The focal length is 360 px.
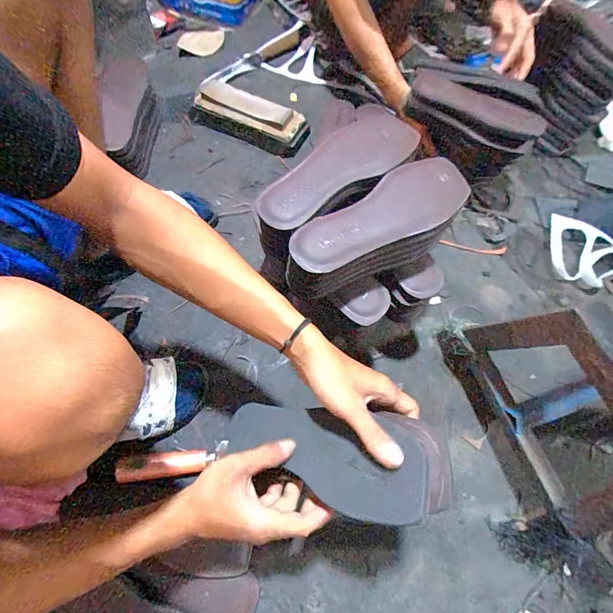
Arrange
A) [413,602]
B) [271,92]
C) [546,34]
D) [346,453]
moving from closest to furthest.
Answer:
[346,453] → [413,602] → [546,34] → [271,92]

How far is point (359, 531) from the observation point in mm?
502

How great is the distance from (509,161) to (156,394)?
2.367 feet

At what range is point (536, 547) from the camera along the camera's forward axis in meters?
0.50

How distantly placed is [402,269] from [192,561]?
0.47 m

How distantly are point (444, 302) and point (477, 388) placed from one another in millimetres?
179

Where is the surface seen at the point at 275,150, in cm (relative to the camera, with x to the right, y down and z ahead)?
(-6.8, -34.1, 77.5)

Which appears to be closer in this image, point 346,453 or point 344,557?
point 346,453

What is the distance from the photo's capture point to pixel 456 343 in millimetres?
550

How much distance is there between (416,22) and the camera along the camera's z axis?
104.0cm

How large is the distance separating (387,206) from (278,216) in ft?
0.43

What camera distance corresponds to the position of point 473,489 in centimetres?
53.6

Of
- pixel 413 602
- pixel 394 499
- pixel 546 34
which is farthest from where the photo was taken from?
pixel 546 34

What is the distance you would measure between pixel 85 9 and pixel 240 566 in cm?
69.6

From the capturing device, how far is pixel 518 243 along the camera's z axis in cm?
73.0

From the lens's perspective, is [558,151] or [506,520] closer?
[506,520]

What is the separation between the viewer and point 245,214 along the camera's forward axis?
28.36 inches

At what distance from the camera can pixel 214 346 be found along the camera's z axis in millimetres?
607

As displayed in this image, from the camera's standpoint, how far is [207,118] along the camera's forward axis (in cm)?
79.7

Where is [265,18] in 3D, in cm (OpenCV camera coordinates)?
(-12.3, -86.7, 106.8)

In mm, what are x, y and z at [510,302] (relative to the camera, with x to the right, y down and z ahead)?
(387, -7, 673)

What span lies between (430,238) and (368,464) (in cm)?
27.1

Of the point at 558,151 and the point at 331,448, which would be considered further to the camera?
the point at 558,151
